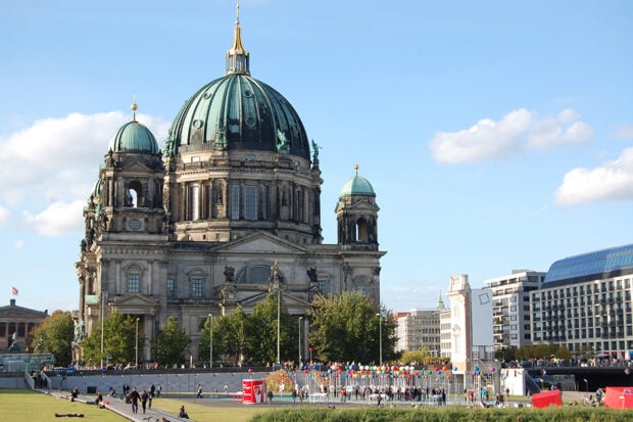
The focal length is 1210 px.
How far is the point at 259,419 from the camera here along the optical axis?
62938 mm

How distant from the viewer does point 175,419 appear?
67.7 metres

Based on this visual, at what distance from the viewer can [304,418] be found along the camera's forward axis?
6275cm

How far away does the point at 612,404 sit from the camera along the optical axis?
7306 cm

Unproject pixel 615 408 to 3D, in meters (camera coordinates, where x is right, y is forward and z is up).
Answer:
(16.52, 66.69, -10.90)

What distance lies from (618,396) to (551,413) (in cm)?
1213

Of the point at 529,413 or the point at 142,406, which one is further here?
the point at 142,406

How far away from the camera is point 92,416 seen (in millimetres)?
70500

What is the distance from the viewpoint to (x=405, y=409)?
65.1 meters

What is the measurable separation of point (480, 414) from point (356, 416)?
6535 millimetres

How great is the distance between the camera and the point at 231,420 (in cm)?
6925

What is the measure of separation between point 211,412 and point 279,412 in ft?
49.3

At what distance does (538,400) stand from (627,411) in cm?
1189

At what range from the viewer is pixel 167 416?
70.7m

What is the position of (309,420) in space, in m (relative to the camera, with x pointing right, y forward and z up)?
(-0.34, 62.50, -10.85)

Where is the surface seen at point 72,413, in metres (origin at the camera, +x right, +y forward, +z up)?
(-14.39, 71.25, -11.95)

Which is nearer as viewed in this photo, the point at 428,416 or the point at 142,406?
the point at 428,416

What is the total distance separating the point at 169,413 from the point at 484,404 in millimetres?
19534

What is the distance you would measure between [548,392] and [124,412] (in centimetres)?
2656

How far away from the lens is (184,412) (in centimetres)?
7094
